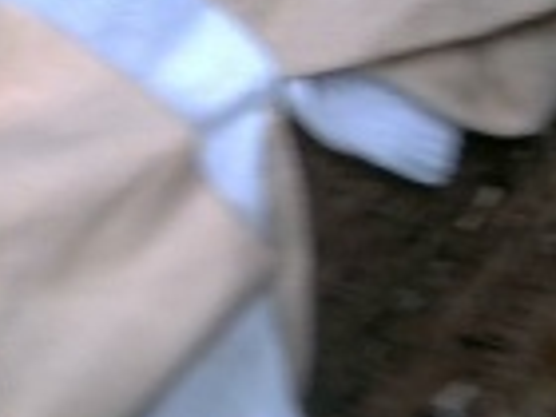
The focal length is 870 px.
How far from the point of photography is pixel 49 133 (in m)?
0.181

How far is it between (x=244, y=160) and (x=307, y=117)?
0.021 meters

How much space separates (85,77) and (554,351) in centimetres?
11.4

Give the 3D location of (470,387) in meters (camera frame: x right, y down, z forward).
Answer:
(0.037, 0.034, 0.167)

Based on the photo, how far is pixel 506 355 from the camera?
16.4cm

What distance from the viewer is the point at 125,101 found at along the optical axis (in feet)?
0.612

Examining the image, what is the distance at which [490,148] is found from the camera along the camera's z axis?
0.234 meters

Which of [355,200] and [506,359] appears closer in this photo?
[506,359]

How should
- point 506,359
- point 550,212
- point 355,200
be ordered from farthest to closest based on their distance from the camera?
point 355,200 → point 550,212 → point 506,359

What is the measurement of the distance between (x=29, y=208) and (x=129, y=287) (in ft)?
0.086

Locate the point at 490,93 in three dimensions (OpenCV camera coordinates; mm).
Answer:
(53, -29, 222)

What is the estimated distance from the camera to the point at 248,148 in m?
0.213

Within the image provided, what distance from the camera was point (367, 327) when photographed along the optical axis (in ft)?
0.727

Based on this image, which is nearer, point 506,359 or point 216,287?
point 506,359

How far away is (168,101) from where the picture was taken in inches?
8.08

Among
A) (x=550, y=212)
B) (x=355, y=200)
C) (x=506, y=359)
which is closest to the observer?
(x=506, y=359)

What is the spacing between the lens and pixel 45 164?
0.569ft

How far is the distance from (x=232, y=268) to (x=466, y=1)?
8.7cm

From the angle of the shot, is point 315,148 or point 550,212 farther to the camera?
point 315,148

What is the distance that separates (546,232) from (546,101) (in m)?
0.057

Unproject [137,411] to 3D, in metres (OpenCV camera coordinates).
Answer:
(-0.029, 0.042, 0.175)

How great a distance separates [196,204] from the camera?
0.623 feet

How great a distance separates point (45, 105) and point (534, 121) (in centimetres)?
12.2
